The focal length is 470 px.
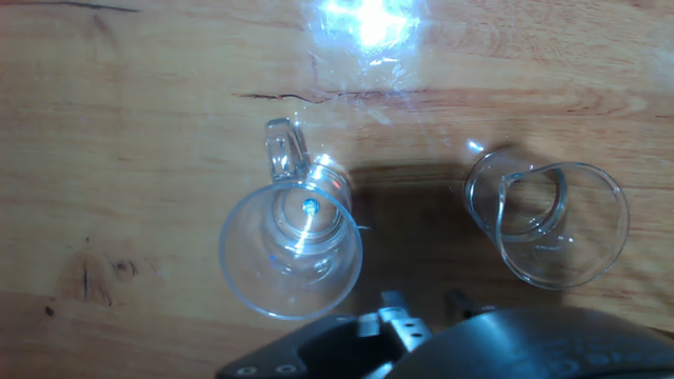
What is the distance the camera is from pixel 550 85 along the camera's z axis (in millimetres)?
397

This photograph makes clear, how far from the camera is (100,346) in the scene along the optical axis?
1.535 feet

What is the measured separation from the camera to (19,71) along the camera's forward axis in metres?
0.413

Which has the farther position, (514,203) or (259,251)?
(514,203)

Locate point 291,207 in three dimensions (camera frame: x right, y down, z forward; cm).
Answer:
(-4.6, 1.4, 41.9)

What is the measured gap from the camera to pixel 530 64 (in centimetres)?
39.4

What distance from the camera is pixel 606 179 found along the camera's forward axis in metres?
0.410

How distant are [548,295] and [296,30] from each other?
0.325 metres

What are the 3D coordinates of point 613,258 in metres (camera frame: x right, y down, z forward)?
(0.240, 0.060, 0.426)

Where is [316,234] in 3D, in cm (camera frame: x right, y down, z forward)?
(-2.4, 3.8, 42.3)

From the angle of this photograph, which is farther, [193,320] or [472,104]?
[193,320]

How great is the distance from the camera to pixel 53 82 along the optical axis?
41.4 centimetres

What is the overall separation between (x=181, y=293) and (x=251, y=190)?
0.123 metres

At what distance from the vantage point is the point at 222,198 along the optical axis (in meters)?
0.431

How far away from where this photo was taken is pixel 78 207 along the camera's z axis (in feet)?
1.438

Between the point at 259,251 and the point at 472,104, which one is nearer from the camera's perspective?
the point at 259,251

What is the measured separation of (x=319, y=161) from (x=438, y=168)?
105mm

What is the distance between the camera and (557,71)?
0.394 m

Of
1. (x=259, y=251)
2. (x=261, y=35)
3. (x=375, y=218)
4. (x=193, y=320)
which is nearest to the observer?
(x=259, y=251)

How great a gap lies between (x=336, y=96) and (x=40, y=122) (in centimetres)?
26.3

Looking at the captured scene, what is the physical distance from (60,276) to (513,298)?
425 millimetres

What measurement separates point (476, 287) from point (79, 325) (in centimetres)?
38.1

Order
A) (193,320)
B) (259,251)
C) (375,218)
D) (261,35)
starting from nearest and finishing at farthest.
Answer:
(259,251), (261,35), (375,218), (193,320)
